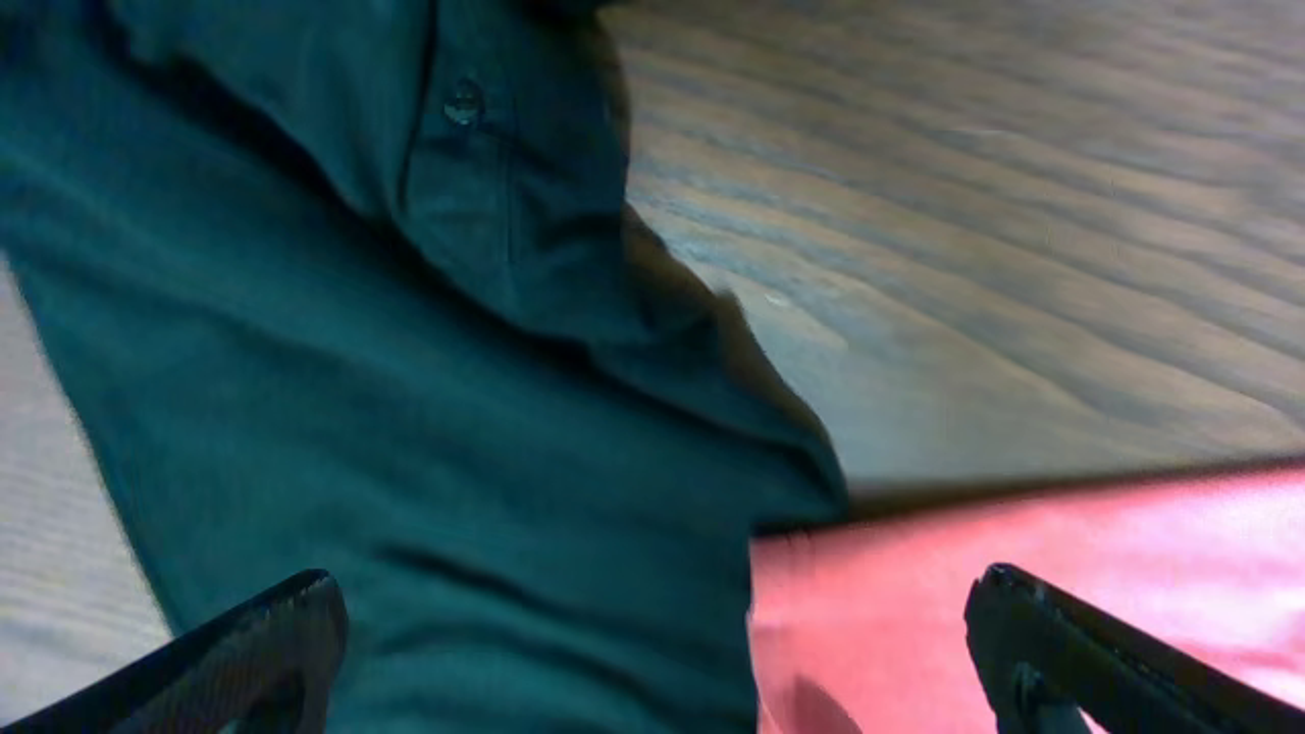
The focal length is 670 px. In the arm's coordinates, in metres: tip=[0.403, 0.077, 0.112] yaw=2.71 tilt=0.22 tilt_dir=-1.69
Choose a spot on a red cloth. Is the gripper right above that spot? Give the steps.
Red cloth: at (1171, 551)
Where the gripper would land: (678, 387)
Gap right in the image ≈ 0.161 m
Gap up in the image ≈ -0.051 m
Image right, in the arm's axes = (cos(yaw), sin(yaw)) = (cos(2.71), sin(2.71)) = (-0.908, 0.418)
Image up, in the arm's axes = (-sin(yaw), cos(yaw)) = (-0.418, -0.908)
Move = gap right × image right + gap up × image up = 0.161 × (-0.908, 0.418) + (-0.051) × (-0.418, -0.908) = (-0.125, 0.114) m
New position = tip + move = (0.403, 0.077) + (-0.125, 0.114) = (0.278, 0.191) m
Length of the move = √((-0.125)² + 0.114²) = 0.169 m
Lined up (within 0.02 m)? 0.169 ≥ 0.02, so no
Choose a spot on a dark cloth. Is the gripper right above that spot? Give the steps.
Dark cloth: at (400, 398)
Where the gripper would land: (678, 387)
Gap right in the image ≈ -0.087 m
Gap up in the image ≈ -0.006 m
Image right, in the arm's axes = (cos(yaw), sin(yaw)) = (cos(2.71), sin(2.71)) = (-0.908, 0.418)
Image up, in the arm's axes = (-sin(yaw), cos(yaw)) = (-0.418, -0.908)
Move = gap right × image right + gap up × image up = -0.087 × (-0.908, 0.418) + (-0.006) × (-0.418, -0.908) = (0.082, -0.031) m
New position = tip + move = (0.403, 0.077) + (0.082, -0.031) = (0.485, 0.046) m
Length of the move = √(0.082² + (-0.031)²) = 0.088 m
Lined up (within 0.02 m)? 0.088 ≥ 0.02, so no
